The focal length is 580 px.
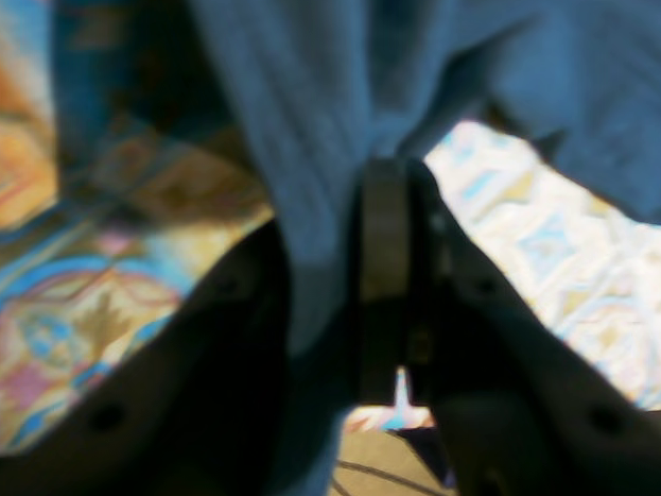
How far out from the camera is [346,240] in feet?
0.34

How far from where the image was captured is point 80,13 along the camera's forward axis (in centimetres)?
17.0

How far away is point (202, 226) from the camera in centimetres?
19.8

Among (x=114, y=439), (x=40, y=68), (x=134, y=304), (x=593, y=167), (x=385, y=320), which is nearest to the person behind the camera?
(x=114, y=439)

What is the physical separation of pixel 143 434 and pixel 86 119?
0.456 ft

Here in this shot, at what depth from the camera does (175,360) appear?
0.245 ft

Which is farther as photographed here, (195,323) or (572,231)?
(572,231)

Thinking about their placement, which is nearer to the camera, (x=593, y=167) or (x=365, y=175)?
(x=365, y=175)

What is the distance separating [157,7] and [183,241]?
0.07 meters

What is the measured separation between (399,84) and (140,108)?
0.08 meters

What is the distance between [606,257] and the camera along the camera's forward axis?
281mm

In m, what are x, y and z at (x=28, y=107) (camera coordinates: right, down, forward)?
(-0.087, -0.041, 0.172)

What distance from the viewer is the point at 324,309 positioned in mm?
99

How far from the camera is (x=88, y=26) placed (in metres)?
0.17

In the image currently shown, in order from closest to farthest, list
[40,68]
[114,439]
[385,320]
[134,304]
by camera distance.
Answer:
1. [114,439]
2. [385,320]
3. [40,68]
4. [134,304]

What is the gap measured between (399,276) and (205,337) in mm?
35

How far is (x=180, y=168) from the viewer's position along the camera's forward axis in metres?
0.19

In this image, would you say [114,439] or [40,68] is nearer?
[114,439]

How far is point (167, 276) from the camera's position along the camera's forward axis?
0.20 meters

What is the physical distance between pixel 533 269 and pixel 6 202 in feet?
0.69

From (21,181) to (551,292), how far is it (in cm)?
22.3

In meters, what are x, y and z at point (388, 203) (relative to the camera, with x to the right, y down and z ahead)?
(0.010, -0.008, 0.101)

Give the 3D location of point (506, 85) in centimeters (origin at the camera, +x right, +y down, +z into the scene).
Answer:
(6.2, -5.7, 19.6)
